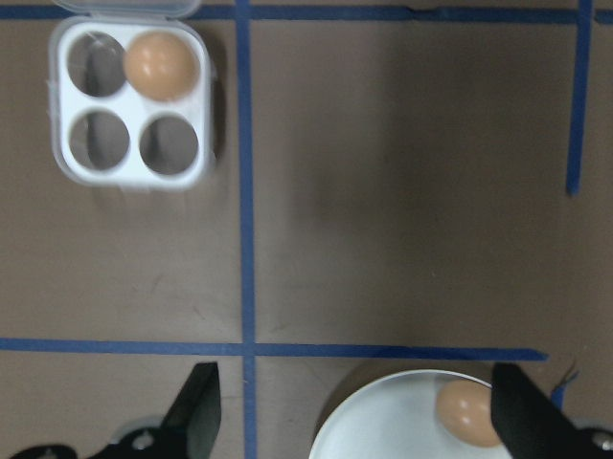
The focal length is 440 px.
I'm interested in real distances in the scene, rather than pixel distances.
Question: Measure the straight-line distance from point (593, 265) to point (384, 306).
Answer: 0.158 meters

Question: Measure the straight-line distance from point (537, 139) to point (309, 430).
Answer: 0.279 meters

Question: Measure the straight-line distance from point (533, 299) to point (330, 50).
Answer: 0.237 meters

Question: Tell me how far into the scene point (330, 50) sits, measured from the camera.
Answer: 0.316 meters

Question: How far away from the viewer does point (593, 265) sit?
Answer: 0.329 meters

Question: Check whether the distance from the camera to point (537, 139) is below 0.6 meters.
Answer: Yes

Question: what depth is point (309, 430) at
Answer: 0.346 meters

